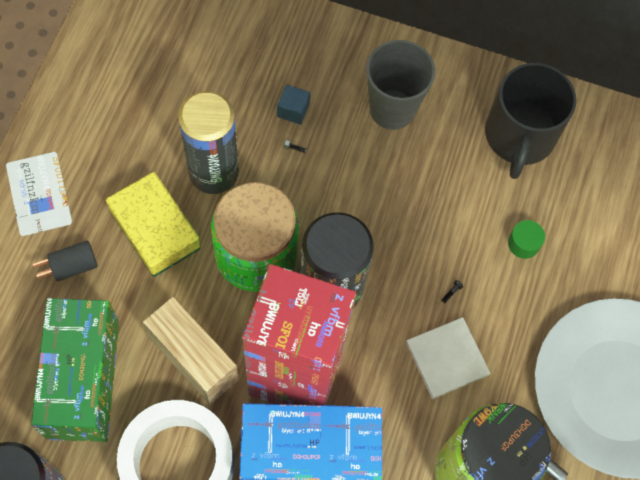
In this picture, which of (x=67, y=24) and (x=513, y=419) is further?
(x=67, y=24)

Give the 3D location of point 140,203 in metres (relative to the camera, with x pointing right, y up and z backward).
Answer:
(-0.182, 0.037, -1.071)

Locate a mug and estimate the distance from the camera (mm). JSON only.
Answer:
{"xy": [532, 107], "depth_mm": 1161}

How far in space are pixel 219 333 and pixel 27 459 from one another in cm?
24.3

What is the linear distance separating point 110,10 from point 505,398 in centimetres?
60.9

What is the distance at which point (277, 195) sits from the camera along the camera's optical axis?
1.008 m

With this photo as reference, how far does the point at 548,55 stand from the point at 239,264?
0.618 m

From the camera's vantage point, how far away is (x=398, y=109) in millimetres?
1090

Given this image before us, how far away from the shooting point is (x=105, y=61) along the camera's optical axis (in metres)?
1.166

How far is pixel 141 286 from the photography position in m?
1.073

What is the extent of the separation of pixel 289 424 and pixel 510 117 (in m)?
0.385

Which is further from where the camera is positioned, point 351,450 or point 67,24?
point 67,24

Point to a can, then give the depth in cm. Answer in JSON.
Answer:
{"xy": [338, 251], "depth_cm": 96.5}

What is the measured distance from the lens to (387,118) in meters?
1.119

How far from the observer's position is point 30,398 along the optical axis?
102.8 centimetres

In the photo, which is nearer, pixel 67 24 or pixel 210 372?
pixel 210 372

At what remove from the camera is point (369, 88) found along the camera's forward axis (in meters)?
1.091

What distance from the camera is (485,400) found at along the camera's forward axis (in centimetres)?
104.5

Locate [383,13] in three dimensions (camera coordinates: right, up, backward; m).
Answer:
(0.087, 0.311, -1.446)
